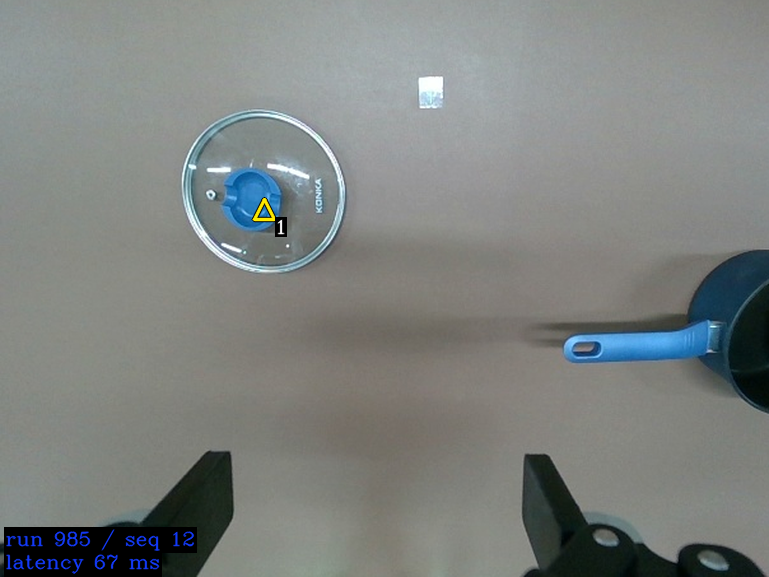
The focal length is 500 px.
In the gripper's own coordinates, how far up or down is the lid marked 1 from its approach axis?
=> Up: 3.9 inches
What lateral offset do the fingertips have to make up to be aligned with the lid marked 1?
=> Left: 5.4 inches
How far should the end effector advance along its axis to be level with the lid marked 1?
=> 13.2 inches
